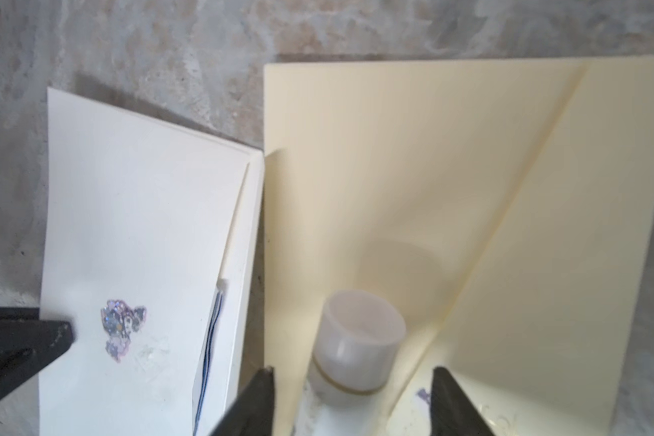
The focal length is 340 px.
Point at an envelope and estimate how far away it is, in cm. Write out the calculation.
Location: (463, 182)
Edge pixels: (265, 264), (642, 264)
Size in pixels = 642 - 265 = 377 px
Real size: about 11.4 cm
Depth = focal length * real size / size in pixels = 340 * 11.4 / 377 = 10.3 cm
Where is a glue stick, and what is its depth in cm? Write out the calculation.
Location: (360, 334)
Edge pixels: (306, 377), (380, 397)
Size in pixels = sqrt((380 - 306)^2 + (397 - 377)^2) = 77 px
Real size: about 2.2 cm
Depth = focal length * real size / size in pixels = 340 * 2.2 / 77 = 9.7 cm
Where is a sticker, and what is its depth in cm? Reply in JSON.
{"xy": [123, 320], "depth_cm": 16.9}
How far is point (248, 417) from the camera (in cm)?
7.2
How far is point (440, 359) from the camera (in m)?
0.107
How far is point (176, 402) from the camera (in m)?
0.164
